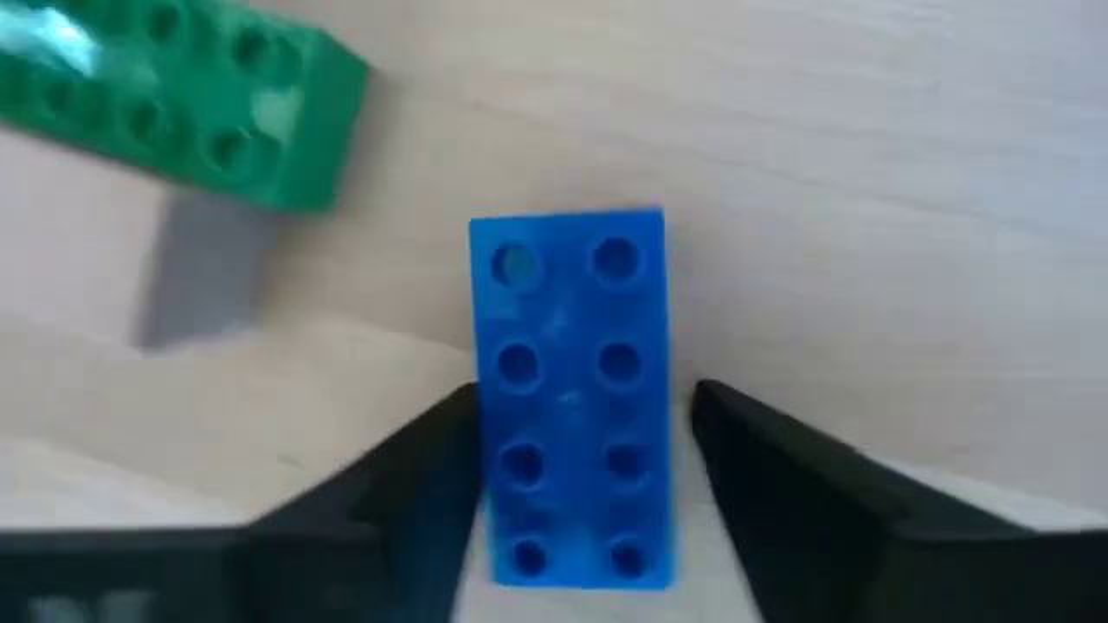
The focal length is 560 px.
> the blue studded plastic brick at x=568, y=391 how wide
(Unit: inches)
approximately 1.2 in
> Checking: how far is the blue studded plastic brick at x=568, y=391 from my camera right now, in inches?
approximately 3.7 in
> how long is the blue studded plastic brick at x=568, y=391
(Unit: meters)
approximately 0.063 m
